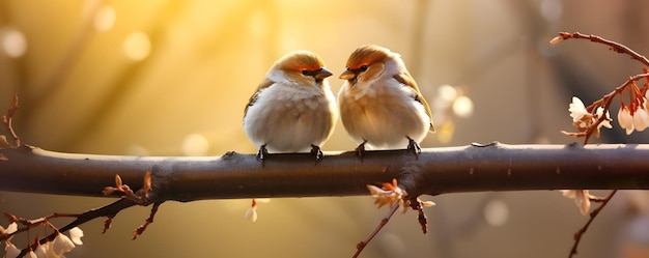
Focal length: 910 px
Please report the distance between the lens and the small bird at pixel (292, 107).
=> The depth is 0.803 m.
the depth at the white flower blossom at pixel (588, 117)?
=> Around 0.711 m.
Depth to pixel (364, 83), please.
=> Pixel (364, 83) sits about 0.814 m away.
